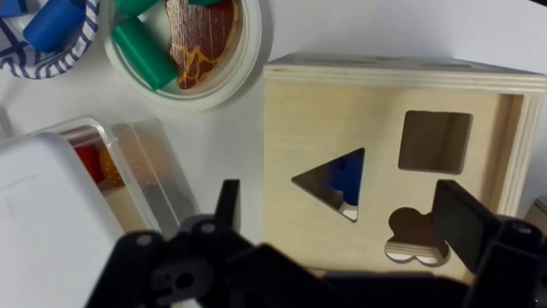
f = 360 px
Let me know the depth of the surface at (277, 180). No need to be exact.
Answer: Somewhere near 9in.
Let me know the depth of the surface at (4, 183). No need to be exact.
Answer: Somewhere near 10in.
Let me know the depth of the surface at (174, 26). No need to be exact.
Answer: Somewhere near 13in.
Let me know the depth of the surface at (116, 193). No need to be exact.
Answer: Somewhere near 11in.
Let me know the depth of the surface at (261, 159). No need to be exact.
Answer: Somewhere near 14in.
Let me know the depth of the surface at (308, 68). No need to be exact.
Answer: Somewhere near 8in.
